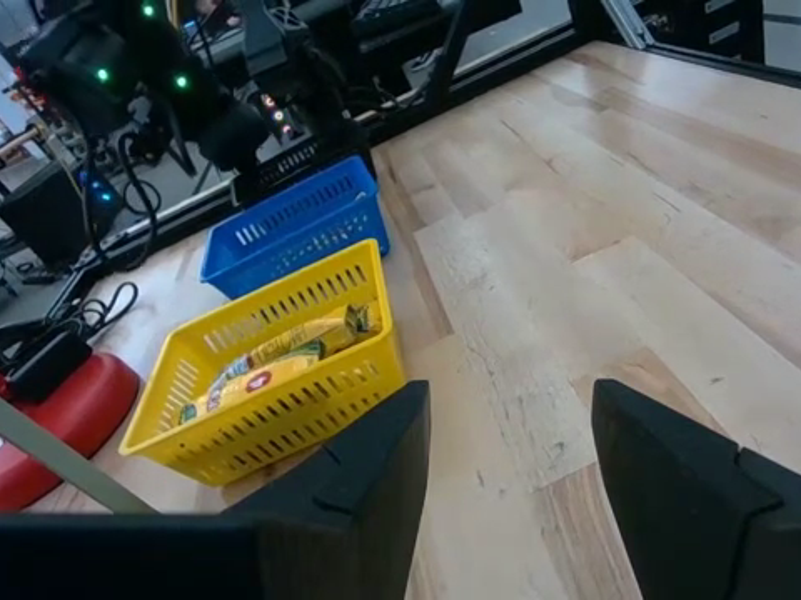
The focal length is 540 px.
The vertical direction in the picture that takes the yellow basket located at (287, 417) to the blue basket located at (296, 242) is up.
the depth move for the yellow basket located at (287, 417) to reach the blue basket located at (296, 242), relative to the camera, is farther
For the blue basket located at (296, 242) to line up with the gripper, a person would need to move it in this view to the right.
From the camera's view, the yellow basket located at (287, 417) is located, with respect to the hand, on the left.
